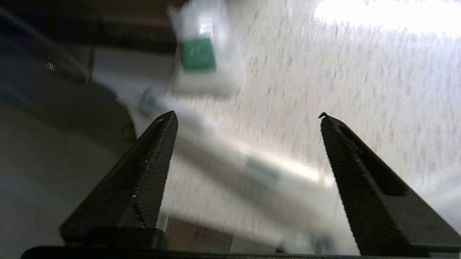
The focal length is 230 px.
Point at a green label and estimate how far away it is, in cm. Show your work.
Pixel: (197, 60)
Endpoints: (181, 57), (213, 53)
Apparent size = sqrt((213 - 181)^2 + (57 - 53)^2) = 32 px
Actual size: about 2.6 cm
Distance = focal length * actual size / apparent size = 230 * 2.6 / 32 = 18.7 cm
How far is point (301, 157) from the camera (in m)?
0.191
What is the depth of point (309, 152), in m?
0.192
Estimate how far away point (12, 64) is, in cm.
66.3
